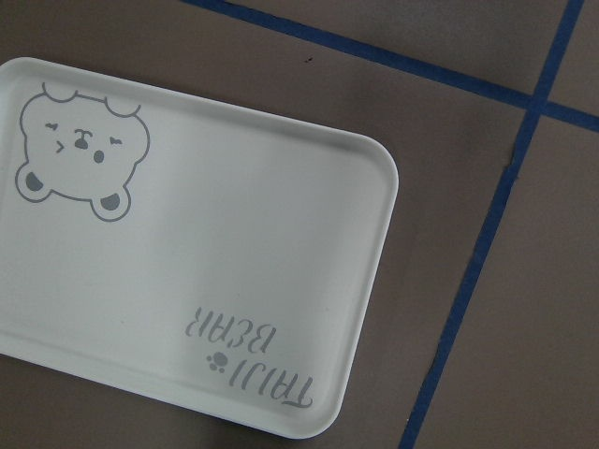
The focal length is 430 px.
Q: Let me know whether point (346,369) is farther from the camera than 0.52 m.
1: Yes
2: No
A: 2
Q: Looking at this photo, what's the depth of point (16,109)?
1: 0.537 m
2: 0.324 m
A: 2
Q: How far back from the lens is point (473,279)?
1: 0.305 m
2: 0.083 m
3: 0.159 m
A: 1
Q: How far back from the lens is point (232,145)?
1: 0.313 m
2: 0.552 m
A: 1
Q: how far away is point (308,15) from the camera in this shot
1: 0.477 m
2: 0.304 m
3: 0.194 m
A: 2
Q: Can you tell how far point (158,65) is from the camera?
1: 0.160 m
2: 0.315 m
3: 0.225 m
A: 2
